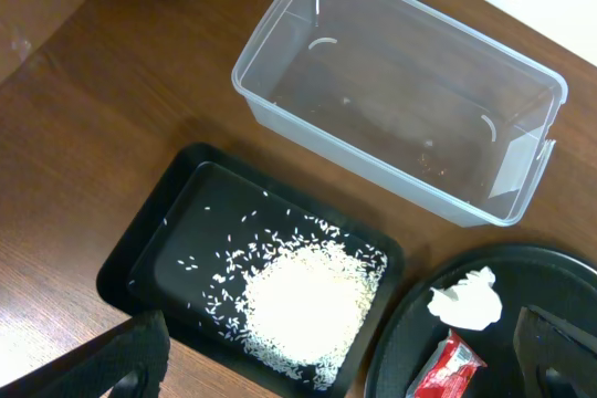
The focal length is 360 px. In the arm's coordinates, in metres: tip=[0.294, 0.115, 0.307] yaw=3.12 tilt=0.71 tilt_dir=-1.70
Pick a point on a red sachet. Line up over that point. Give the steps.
Red sachet: pixel (440, 381)
Spot straight below the gripper: (316, 298)
Gap right in the image ≈ 0.135 m
Gap up in the image ≈ -0.085 m
Image right, in the arm's axes = (cos(yaw), sin(yaw)) = (cos(3.12), sin(3.12)) = (-1.000, 0.022)
Image up, in the arm's axes = (-sin(yaw), cos(yaw)) = (-0.022, -1.000)
Move = gap right × image right + gap up × image up = 0.135 × (-1.000, 0.022) + (-0.085) × (-0.022, -1.000) = (-0.133, 0.088) m
Target = tip + move = (0.294, 0.115) + (-0.133, 0.088) = (0.161, 0.203) m
Distance to move = √((-0.133)² + 0.088²) = 0.159 m
Lined up to begin with (within 0.02 m)? 0.159 ≥ 0.02, so no
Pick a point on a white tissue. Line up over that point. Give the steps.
White tissue: pixel (465, 305)
Spot straight below the gripper: (316, 298)
Gap right in the image ≈ 0.158 m
Gap up in the image ≈ -0.006 m
Image right, in the arm's axes = (cos(yaw), sin(yaw)) = (cos(3.12), sin(3.12)) = (-1.000, 0.022)
Image up, in the arm's axes = (-sin(yaw), cos(yaw)) = (-0.022, -1.000)
Move = gap right × image right + gap up × image up = 0.158 × (-1.000, 0.022) + (-0.006) × (-0.022, -1.000) = (-0.158, 0.009) m
Target = tip + move = (0.294, 0.115) + (-0.158, 0.009) = (0.136, 0.124) m
Distance to move = √((-0.158)² + 0.009²) = 0.158 m
Lined up to begin with (within 0.02 m)? 0.158 ≥ 0.02, so no
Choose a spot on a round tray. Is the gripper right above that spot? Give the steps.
Round tray: pixel (546, 280)
Spot straight below the gripper: (316, 298)
Gap right in the image ≈ 0.278 m
Gap up in the image ≈ 0.023 m
Image right, in the arm's axes = (cos(yaw), sin(yaw)) = (cos(3.12), sin(3.12)) = (-1.000, 0.022)
Image up, in the arm's axes = (-sin(yaw), cos(yaw)) = (-0.022, -1.000)
Move = gap right × image right + gap up × image up = 0.278 × (-1.000, 0.022) + 0.023 × (-0.022, -1.000) = (-0.279, -0.017) m
Target = tip + move = (0.294, 0.115) + (-0.279, -0.017) = (0.015, 0.098) m
Distance to move = √((-0.279)² + (-0.017)²) = 0.280 m
Lined up (within 0.02 m)? 0.280 ≥ 0.02, so no
